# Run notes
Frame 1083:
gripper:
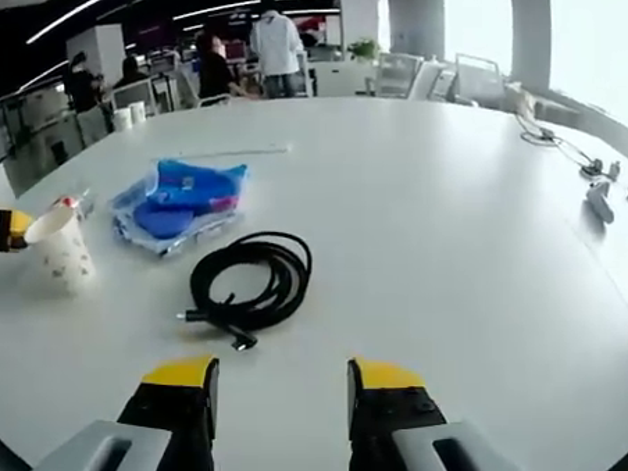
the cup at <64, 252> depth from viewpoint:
21.0 centimeters.
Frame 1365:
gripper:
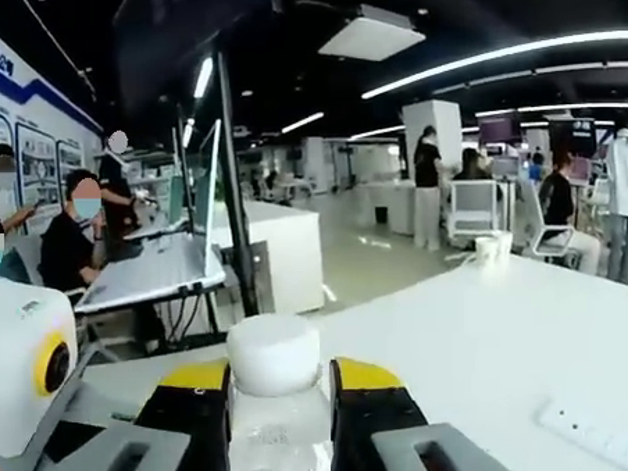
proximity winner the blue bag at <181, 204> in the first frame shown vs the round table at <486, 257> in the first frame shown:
The round table.
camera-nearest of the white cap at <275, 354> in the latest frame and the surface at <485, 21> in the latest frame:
The white cap at <275, 354> in the latest frame.
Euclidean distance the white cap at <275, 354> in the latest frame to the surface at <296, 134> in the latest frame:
520.2 centimeters.
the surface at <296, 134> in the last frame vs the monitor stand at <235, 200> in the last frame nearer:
The monitor stand at <235, 200> in the last frame.
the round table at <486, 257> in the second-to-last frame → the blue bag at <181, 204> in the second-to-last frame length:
36.9 centimeters.
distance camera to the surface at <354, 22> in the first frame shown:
442.4 centimeters.
